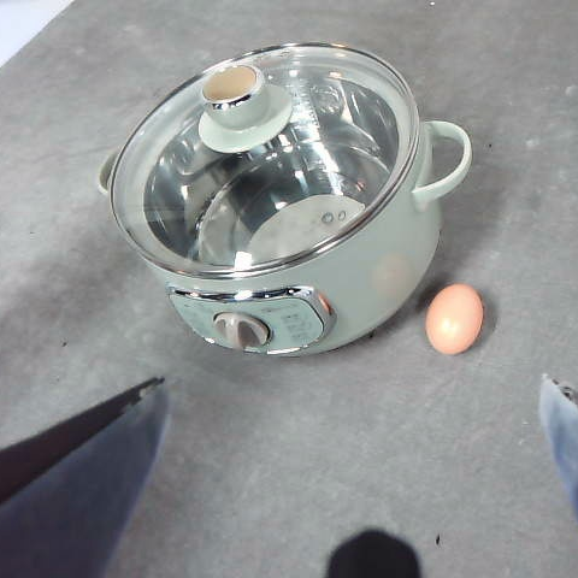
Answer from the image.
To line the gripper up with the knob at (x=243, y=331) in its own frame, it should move 85 mm left and 93 mm down.
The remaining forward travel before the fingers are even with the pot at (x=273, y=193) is 401 mm.
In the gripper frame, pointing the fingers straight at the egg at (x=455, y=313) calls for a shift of 68 mm right and 96 mm down.
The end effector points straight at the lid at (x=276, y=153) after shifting 82 mm left and 7 mm up.
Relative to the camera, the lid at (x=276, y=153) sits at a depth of 494 mm.
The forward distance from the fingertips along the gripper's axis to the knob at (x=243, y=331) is 225 mm.
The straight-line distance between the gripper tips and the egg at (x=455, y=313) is 287 mm.
